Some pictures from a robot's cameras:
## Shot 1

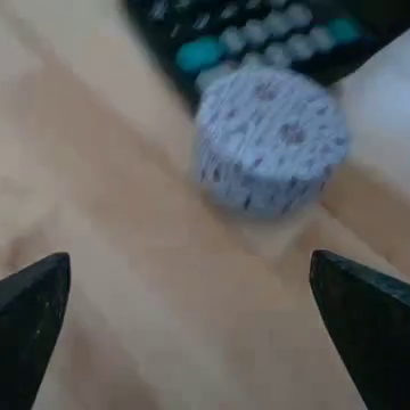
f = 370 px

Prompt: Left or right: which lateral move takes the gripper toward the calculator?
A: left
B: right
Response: B

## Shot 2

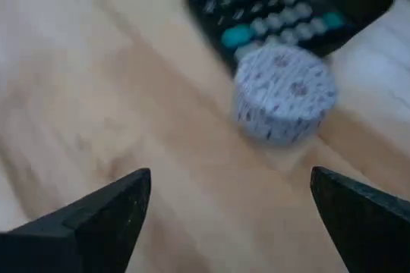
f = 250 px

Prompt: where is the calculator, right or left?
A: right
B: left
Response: A

